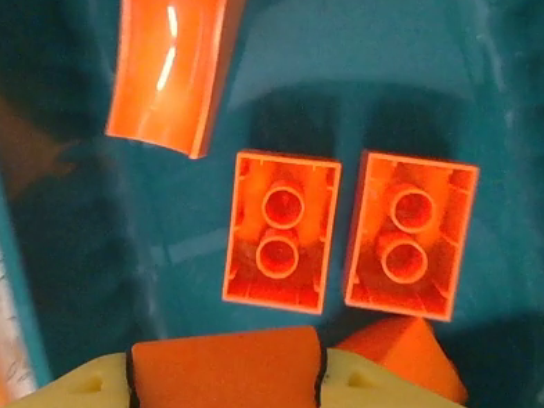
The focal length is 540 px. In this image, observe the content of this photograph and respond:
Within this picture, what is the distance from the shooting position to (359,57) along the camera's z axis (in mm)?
183

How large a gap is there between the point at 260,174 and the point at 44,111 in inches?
2.80

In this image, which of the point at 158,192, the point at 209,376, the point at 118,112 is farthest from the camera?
the point at 158,192

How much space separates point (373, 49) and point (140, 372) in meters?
0.140

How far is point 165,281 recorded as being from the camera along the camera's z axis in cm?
19.8

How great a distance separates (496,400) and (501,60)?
116 millimetres

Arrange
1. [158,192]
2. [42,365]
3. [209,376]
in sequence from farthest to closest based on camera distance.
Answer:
[158,192] > [42,365] > [209,376]

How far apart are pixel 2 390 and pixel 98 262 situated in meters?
0.078

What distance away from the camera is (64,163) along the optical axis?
0.559ft

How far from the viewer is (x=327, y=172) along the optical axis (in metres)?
0.171

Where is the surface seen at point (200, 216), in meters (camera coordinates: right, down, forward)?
(-0.026, 0.004, 0.193)

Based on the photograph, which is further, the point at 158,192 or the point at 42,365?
the point at 158,192

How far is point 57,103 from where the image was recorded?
17.1 cm

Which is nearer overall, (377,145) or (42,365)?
(42,365)

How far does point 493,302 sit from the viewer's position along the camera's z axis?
7.62 inches

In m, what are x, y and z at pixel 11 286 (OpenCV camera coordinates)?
(-0.069, 0.022, 0.138)

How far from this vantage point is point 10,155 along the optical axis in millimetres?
143

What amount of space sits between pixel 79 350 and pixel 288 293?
67 millimetres

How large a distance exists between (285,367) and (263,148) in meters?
0.118

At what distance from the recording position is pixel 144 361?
0.257ft

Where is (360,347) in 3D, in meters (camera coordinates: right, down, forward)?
(0.029, 0.047, 0.184)

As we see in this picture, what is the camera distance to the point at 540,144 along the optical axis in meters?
0.170

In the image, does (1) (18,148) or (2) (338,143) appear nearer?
(1) (18,148)
